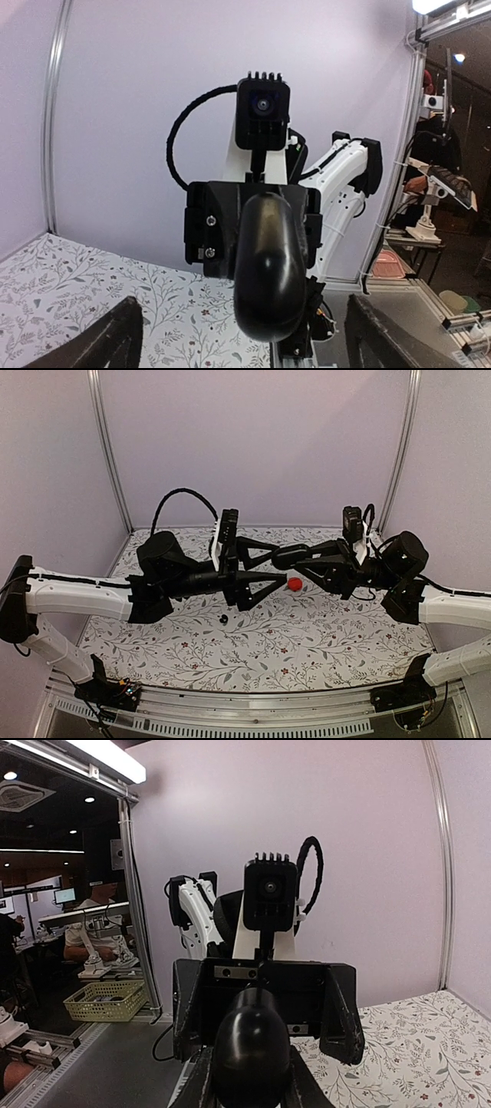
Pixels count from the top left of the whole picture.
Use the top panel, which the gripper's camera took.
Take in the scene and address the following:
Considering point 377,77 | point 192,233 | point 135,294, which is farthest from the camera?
point 377,77

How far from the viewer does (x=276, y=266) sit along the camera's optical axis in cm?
7.7

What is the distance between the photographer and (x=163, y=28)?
0.584 meters

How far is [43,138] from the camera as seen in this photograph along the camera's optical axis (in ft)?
2.097

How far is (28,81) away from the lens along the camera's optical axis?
52.3 cm

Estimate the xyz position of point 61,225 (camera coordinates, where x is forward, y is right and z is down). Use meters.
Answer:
(0.731, -0.613, 0.151)

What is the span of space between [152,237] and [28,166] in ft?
1.443

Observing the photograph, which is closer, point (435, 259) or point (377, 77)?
point (377, 77)

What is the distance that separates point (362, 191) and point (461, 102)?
13.165ft

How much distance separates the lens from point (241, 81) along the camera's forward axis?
0.162 meters

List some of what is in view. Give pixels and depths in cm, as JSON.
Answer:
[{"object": "case", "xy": [268, 264], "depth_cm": 7.8}]

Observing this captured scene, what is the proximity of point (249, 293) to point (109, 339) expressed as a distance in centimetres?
4.8

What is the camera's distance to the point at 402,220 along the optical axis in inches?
45.88

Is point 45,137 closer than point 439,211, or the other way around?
point 45,137

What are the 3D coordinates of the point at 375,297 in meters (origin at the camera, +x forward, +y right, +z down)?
(0.643, 0.385, 0.342)

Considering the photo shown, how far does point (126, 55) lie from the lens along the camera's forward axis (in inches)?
23.76

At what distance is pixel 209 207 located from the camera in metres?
0.164

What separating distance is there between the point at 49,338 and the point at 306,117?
2.446 feet
